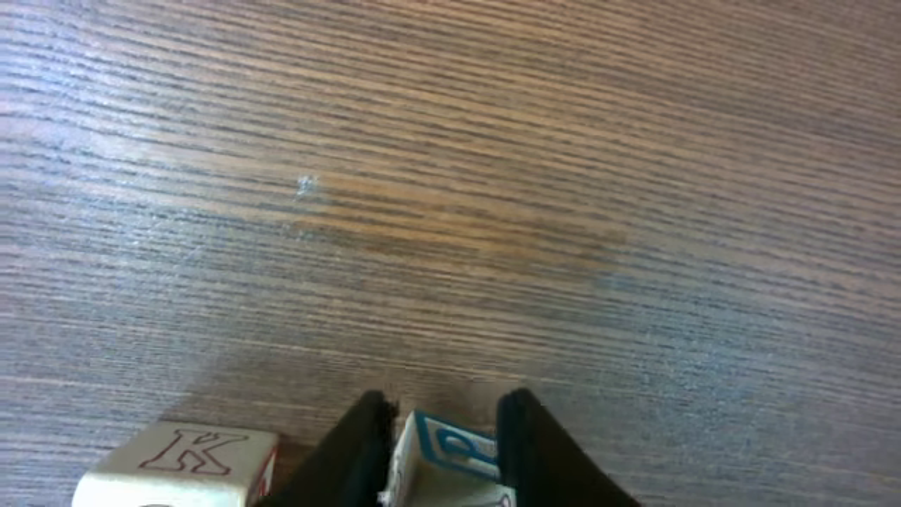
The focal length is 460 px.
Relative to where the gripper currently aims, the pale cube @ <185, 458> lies 0.055m left and 0.007m down.
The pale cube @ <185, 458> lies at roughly 0.094m from the camera.
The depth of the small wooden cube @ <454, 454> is 0.100m.
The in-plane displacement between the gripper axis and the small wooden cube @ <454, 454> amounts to 0.002m right and 0.011m down.
